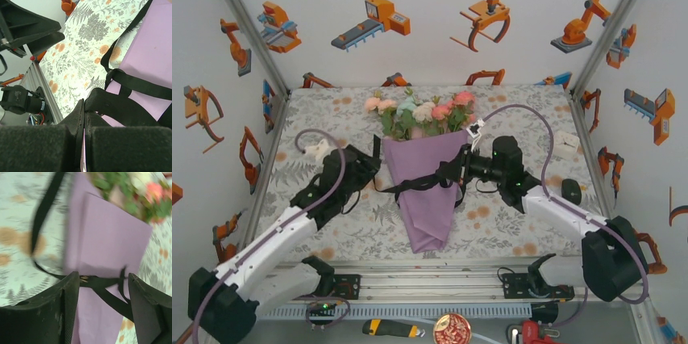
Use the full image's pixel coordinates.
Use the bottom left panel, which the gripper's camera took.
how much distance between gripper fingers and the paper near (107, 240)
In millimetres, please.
Estimated at 203 millimetres.

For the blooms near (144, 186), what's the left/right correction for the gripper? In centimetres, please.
I'd say 10.5 centimetres to the right.

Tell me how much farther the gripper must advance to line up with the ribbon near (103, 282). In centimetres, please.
Still 8.3 centimetres.

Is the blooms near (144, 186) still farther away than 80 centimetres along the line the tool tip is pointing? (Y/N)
N

